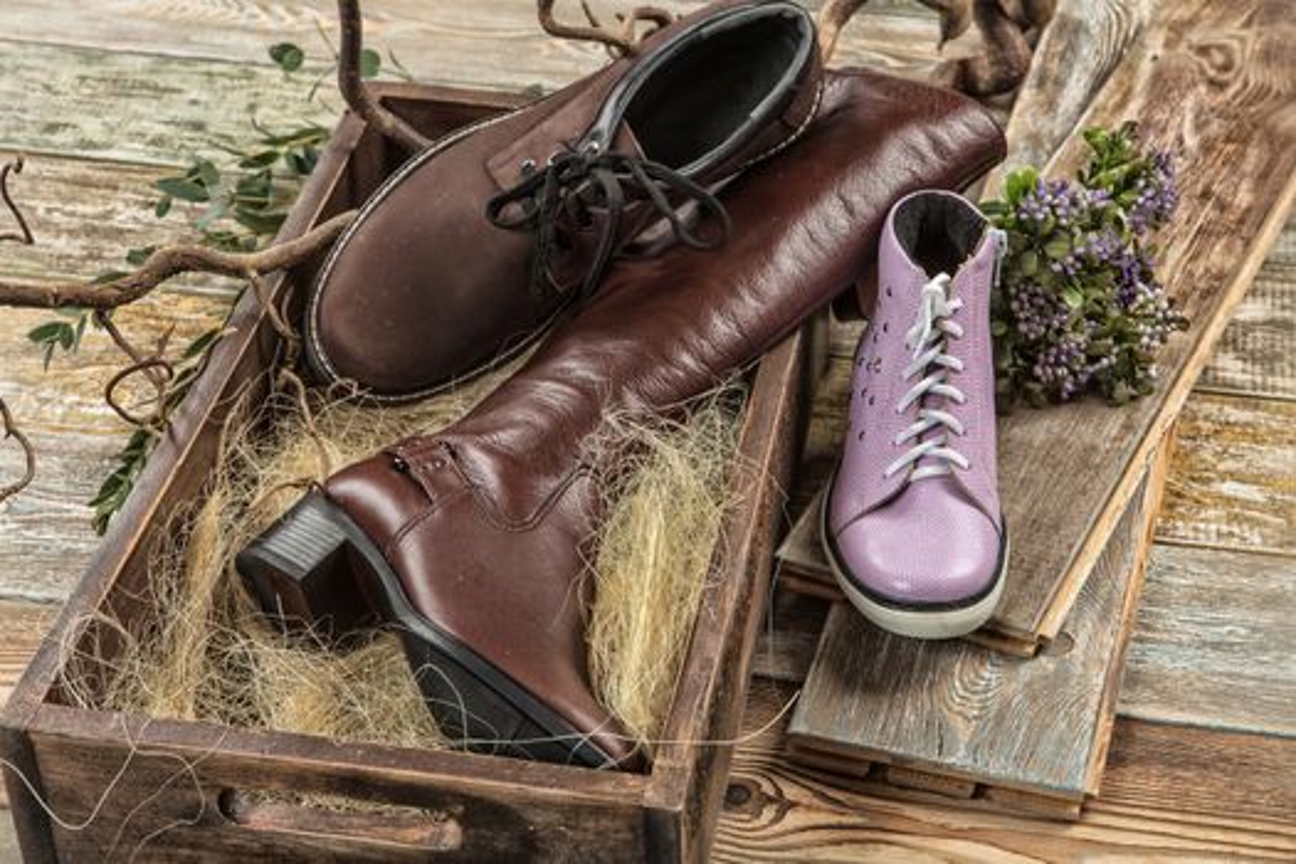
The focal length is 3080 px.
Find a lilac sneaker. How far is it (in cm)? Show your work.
Position in the image: (922, 430)
Edge pixels: (912, 633), (936, 193)
Apparent span = sqrt((936 - 912)^2 + (633 - 193)^2) = 441 px
Actual span ≈ 24.3 cm
Distance = focal length * actual span / apparent span = 3080 * 24.3 / 441 = 169.7 cm
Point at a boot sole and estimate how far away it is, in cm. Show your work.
Position in the image: (440, 662)
Edge pixels: (262, 534), (613, 766)
Apparent span = sqrt((613 - 262)^2 + (766 - 534)^2) = 421 px
Actual span ≈ 21.1 cm
Distance = focal length * actual span / apparent span = 3080 * 21.1 / 421 = 154.4 cm
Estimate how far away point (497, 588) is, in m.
1.528
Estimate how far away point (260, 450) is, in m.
1.708
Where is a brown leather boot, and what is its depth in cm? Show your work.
Position in the image: (529, 443)
Edge pixels: (403, 635), (929, 87)
Apparent span = sqrt((929 - 403)^2 + (635 - 87)^2) = 760 px
Actual span ≈ 39.3 cm
Distance = focal length * actual span / apparent span = 3080 * 39.3 / 760 = 159.3 cm
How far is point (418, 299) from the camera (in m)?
1.735
